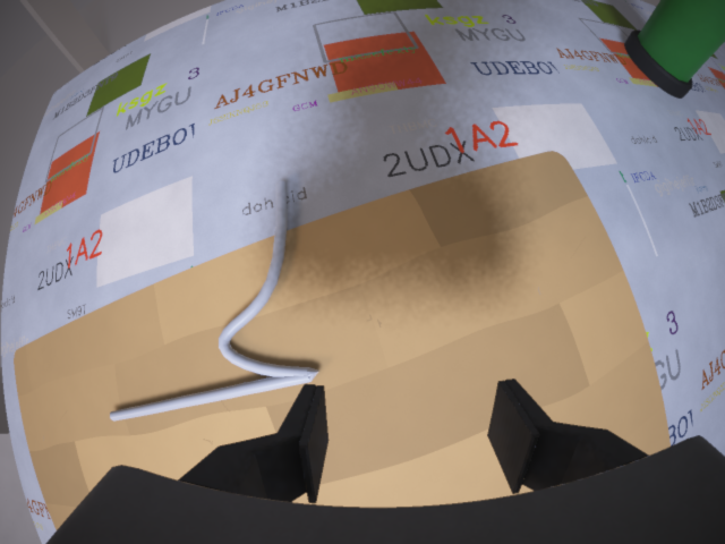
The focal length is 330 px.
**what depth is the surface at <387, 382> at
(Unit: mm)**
147 mm

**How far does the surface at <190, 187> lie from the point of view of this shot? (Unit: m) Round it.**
0.18 m

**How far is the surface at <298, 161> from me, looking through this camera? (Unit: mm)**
181 mm

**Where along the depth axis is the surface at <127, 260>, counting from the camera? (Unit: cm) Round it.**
17 cm

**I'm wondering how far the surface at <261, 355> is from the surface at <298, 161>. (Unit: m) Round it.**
0.11 m

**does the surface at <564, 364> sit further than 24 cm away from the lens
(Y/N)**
N

